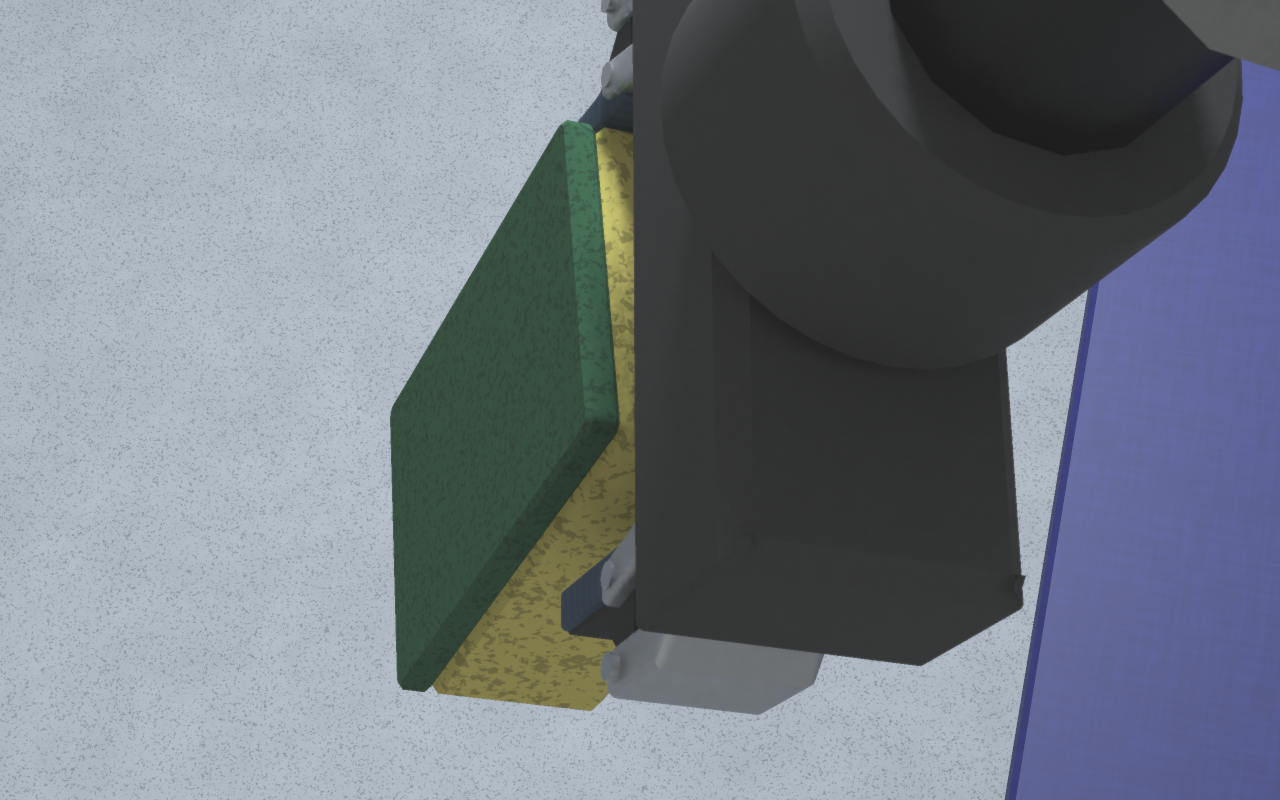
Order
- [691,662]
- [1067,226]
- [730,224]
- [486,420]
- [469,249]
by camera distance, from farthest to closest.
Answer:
[469,249]
[486,420]
[691,662]
[730,224]
[1067,226]

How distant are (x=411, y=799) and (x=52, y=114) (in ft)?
1.971

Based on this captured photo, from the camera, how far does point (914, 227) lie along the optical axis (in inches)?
12.75

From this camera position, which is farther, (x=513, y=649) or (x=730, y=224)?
(x=513, y=649)

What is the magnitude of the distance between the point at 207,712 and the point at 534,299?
117.6cm

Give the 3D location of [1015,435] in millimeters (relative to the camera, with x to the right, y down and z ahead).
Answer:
(246, 23, 1669)

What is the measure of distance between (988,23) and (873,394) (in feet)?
0.219

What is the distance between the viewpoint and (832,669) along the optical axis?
5.181 feet

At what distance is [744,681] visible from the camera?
1.277 feet

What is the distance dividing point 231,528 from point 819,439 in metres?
1.323

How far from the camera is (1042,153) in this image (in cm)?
32.3

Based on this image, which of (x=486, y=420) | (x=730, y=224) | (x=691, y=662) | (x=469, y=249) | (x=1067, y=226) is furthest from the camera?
(x=469, y=249)

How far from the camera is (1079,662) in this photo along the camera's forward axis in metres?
0.735

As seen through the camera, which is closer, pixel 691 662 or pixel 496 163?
pixel 691 662

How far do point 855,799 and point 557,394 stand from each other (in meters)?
1.146

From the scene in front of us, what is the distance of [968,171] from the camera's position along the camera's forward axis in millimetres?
317

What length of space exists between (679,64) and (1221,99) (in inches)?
2.89

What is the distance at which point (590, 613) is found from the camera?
415 millimetres

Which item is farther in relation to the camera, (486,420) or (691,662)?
(486,420)

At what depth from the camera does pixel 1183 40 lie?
29.9cm

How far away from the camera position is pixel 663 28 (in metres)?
0.391

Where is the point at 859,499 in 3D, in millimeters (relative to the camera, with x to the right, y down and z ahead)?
(30, 14, 349)

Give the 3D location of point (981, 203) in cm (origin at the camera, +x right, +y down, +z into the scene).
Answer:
(4.3, -2.5, 31.8)
